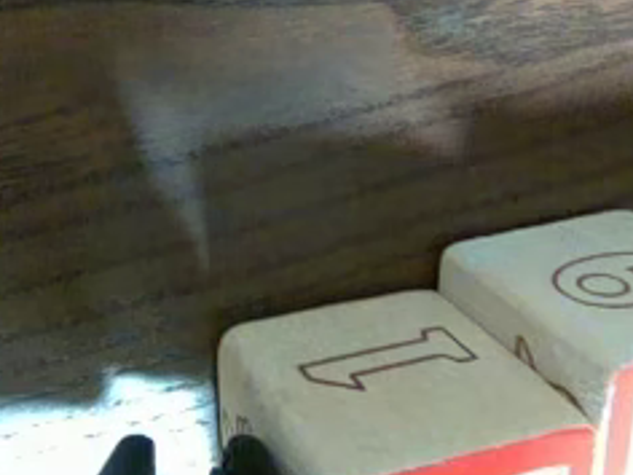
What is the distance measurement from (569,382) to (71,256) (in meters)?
0.05

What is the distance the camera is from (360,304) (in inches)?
4.33

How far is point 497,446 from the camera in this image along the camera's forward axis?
0.09 m

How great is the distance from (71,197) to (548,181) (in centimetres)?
6.2

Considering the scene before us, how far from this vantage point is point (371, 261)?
0.11 meters

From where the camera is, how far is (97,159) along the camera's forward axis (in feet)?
0.30

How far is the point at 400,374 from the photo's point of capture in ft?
0.31

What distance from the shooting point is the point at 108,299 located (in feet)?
0.33

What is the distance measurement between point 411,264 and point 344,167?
0.02m

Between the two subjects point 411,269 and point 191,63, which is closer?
point 191,63

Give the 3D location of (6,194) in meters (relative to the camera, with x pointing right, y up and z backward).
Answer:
(-0.033, 0.005, -0.090)

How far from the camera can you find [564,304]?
100 millimetres

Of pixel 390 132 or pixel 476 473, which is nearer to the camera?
pixel 476 473

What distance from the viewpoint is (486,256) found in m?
0.11

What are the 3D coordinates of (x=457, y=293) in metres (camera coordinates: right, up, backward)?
(0.017, -0.007, -0.111)

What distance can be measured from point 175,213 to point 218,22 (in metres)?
0.02

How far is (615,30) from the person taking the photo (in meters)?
0.11

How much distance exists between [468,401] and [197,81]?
0.143 ft

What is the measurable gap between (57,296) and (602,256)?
0.210 feet

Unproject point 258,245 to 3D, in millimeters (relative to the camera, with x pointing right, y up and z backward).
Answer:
(-7, -1, -105)

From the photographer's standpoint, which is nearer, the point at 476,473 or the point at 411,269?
the point at 476,473
